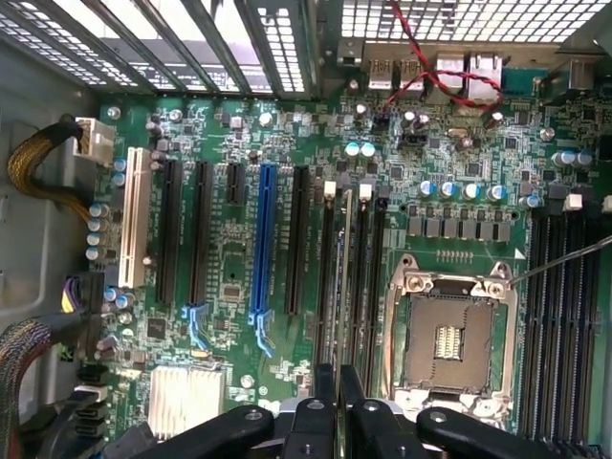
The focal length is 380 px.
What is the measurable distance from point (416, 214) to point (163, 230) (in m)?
0.156

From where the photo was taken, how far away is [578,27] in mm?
175

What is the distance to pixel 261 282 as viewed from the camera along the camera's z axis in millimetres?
229

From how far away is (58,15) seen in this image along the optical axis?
15.7 centimetres

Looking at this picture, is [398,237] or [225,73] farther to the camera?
[398,237]

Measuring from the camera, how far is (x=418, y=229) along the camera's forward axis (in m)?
0.226

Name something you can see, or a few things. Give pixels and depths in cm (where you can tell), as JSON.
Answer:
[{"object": "ram", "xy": [343, 278]}, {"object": "CPU socket", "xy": [449, 335], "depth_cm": 22.7}]

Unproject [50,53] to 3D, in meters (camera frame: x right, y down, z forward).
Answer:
(-0.131, -0.093, 0.191)

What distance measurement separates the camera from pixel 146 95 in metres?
0.245

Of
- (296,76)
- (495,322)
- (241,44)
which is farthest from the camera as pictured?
(495,322)

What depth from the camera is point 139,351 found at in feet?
0.791

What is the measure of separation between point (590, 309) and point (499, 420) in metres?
0.084

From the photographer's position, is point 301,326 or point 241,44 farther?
point 301,326

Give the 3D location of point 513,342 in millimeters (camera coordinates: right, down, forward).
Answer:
(125, 66, 225)

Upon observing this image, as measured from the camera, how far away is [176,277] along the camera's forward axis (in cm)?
24.0

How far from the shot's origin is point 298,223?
0.227m

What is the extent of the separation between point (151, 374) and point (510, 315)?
221mm

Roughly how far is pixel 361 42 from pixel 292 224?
0.108m
